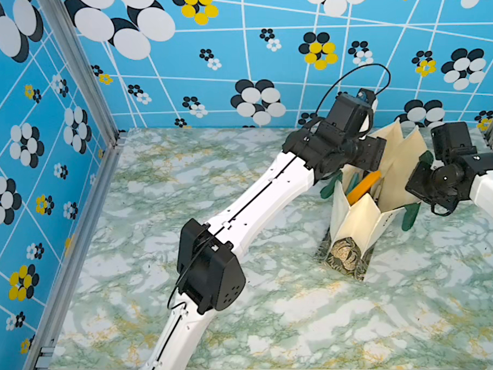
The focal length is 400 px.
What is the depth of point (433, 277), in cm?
93.5
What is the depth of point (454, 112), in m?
1.20
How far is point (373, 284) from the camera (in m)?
0.93
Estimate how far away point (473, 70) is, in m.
1.09
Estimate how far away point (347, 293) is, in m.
0.92
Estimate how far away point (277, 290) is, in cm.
92.2
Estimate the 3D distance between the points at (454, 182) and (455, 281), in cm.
38.9
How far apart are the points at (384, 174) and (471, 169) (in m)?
0.45
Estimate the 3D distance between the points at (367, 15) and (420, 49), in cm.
18.0
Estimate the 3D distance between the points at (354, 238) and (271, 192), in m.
0.38
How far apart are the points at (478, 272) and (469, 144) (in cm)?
40.0
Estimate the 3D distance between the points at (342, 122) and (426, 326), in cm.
51.5
